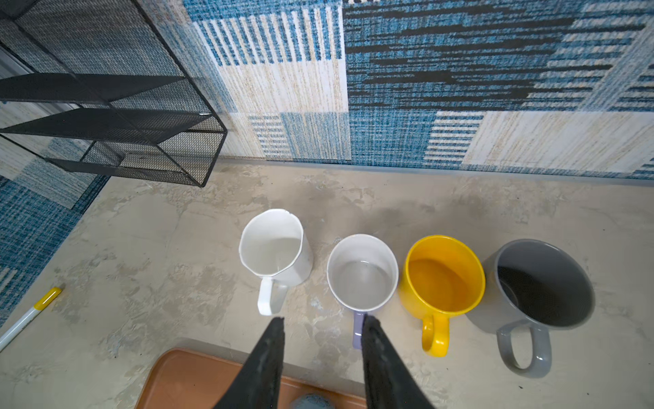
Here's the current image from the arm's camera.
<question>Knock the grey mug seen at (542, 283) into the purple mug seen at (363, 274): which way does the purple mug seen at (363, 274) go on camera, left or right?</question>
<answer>Left</answer>
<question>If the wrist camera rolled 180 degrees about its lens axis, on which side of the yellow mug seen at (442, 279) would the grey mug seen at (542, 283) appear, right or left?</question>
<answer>Left</answer>
